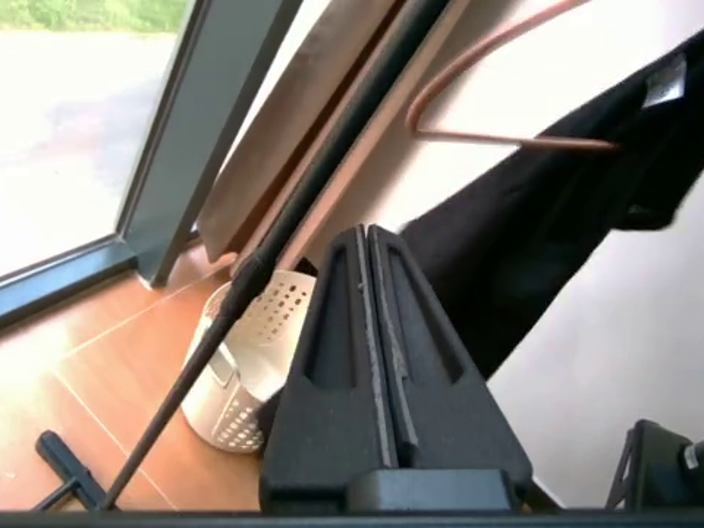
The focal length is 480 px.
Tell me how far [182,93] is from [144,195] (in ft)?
1.087

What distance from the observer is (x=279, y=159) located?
1.225 m

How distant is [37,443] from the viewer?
0.948 metres

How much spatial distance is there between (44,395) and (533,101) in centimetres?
132.2

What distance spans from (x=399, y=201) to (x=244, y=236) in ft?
1.607

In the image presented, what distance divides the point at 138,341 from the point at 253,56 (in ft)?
2.589

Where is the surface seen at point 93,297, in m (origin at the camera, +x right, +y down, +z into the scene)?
(-0.706, 0.090, 1.249)

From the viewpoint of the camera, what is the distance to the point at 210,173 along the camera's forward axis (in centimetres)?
115.0

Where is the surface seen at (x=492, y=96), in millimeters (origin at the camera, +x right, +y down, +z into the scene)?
(345, -416, 1183)

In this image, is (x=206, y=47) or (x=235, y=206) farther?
(x=235, y=206)

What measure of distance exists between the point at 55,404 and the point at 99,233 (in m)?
0.497

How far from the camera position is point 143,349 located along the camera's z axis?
48.35 inches

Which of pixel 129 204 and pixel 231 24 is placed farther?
pixel 129 204

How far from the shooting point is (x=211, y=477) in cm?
112.8

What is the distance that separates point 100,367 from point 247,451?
1.377ft

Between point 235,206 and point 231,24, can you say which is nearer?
point 231,24

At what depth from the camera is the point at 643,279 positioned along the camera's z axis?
46.49 inches

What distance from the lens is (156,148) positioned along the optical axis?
3.791 feet

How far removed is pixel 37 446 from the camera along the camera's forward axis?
0.948 metres

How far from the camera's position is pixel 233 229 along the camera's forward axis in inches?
55.47

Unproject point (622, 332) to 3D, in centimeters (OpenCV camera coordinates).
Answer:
(70.2, 17.8, 125.4)
